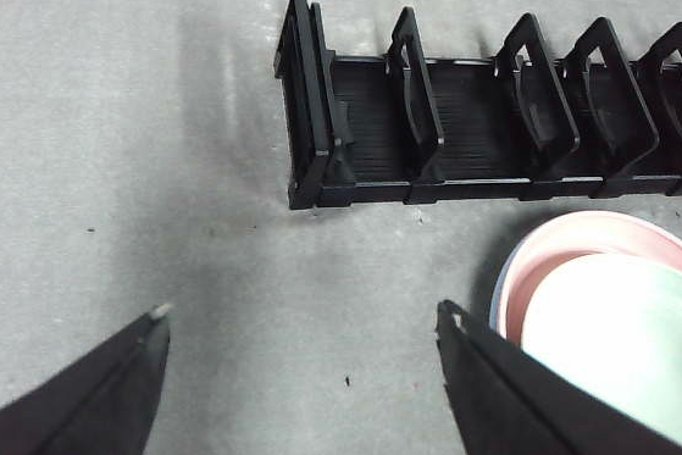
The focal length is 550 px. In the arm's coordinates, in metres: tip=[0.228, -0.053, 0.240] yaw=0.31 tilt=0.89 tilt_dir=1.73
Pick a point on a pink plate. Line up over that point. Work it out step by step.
Pink plate: pixel (564, 248)
Spot straight below the gripper: (236, 432)
Gap right in the picture ≈ 0.222 m
Gap up in the picture ≈ 0.121 m
Picture right, in the arm's axes = (cos(yaw), sin(yaw)) = (cos(0.31), sin(0.31)) = (0.952, 0.305)
Picture up, in the arm's axes = (-sin(yaw), cos(yaw)) = (-0.305, 0.952)
Move = gap right · picture right + gap up · picture up = 0.222 · (0.952, 0.305) + 0.121 · (-0.305, 0.952) = (0.174, 0.183) m
Target = tip + move = (0.228, -0.053) + (0.174, 0.183) = (0.402, 0.130) m
Length of the move = √(0.174² + 0.183²) = 0.253 m
Lined up to begin with (within 0.02 m)? 0.253 ≥ 0.02, so no
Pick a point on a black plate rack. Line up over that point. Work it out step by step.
Black plate rack: pixel (478, 138)
Spot straight below the gripper: (236, 432)
Gap right in the picture ≈ 0.174 m
Gap up in the picture ≈ 0.209 m
Picture right, in the arm's axes = (cos(yaw), sin(yaw)) = (cos(0.31), sin(0.31)) = (0.952, 0.305)
Picture up, in the arm's axes = (-sin(yaw), cos(yaw)) = (-0.305, 0.952)
Move = gap right · picture right + gap up · picture up = 0.174 · (0.952, 0.305) + 0.209 · (-0.305, 0.952) = (0.102, 0.252) m
Target = tip + move = (0.228, -0.053) + (0.102, 0.252) = (0.330, 0.199) m
Length of the move = √(0.102² + 0.252²) = 0.272 m
Lined up to begin with (within 0.02 m)? 0.272 ≥ 0.02, so no
